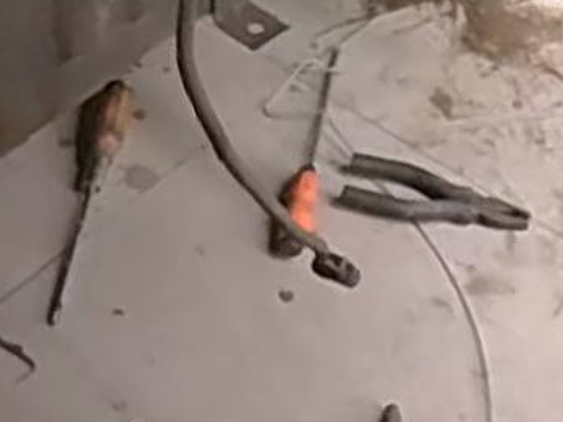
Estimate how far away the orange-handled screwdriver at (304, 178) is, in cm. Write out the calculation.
Opposite edges: (339, 50), (274, 257)
Physical span across the line of sight ≈ 21.2 cm
Apparent span = sqrt((339 - 274)^2 + (257 - 50)^2) = 217 px
Focal length ≈ 1140 px
Distance from the camera = focal length * physical span / apparent span = 1140 * 21.2 / 217 = 111.4 cm
